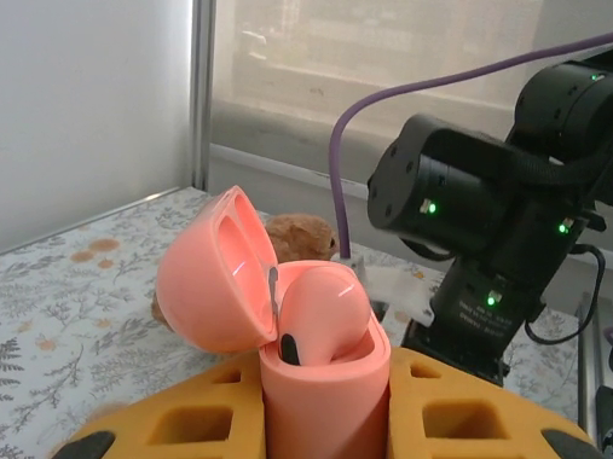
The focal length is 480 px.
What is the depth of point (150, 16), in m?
0.805
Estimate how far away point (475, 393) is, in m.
0.075
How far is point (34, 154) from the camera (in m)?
0.698
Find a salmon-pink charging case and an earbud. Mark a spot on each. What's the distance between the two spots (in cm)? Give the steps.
Salmon-pink charging case: at (220, 288), depth ≈ 7.2 cm
Earbud: at (325, 312), depth ≈ 7.6 cm
Difference in the image plane ≈ 1.7 cm
Depth difference = 7.6 - 7.2 = 0.4 cm
Total distance = √(difference in the image plane² + depth difference²) = √(1.7² + 0.4²) = 1.7 cm
